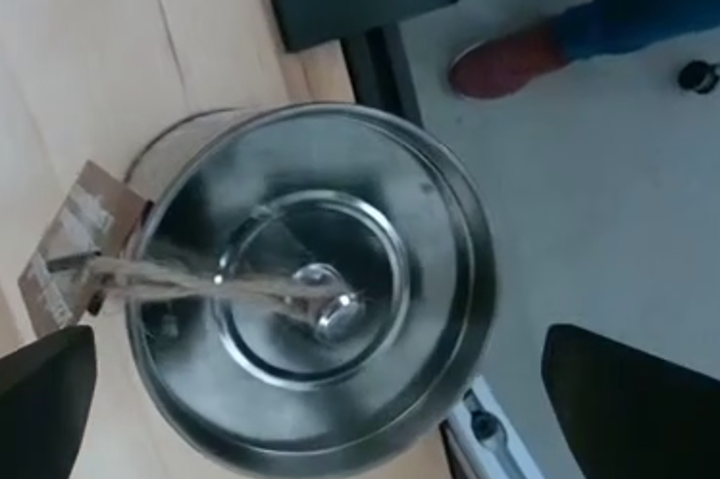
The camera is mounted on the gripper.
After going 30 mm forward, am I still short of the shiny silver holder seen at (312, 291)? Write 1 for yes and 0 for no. 0
